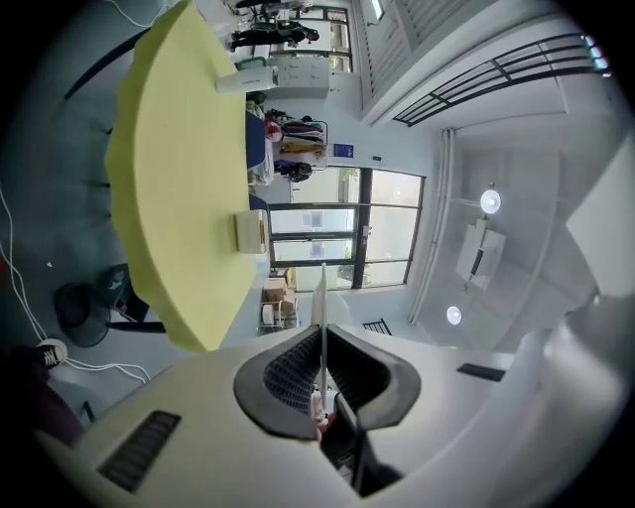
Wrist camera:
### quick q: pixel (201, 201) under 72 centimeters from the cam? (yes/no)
yes

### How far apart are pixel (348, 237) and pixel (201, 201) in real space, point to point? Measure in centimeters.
386.8

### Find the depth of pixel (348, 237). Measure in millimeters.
4073

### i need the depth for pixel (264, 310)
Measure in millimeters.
3069

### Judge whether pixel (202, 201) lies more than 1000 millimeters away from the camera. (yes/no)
no

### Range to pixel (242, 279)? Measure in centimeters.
73.3

